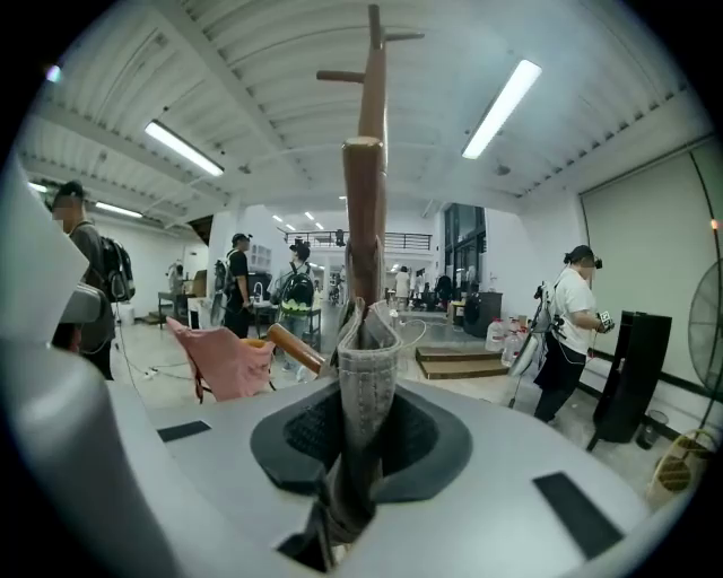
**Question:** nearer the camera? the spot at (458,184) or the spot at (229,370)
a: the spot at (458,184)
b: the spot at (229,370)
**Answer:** b

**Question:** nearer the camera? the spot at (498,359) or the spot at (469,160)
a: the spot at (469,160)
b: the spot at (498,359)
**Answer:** a

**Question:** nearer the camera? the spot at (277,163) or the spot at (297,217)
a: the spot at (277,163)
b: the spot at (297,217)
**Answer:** a

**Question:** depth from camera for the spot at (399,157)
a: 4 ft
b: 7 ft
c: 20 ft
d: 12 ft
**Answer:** b

